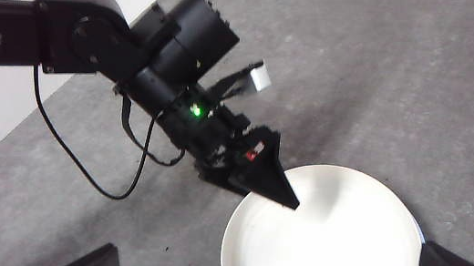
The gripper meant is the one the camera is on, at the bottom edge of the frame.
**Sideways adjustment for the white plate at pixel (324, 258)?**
5.9 cm right.

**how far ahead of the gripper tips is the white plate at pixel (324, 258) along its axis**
26.3 cm.

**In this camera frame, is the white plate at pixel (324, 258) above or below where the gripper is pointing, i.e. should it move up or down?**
Down.

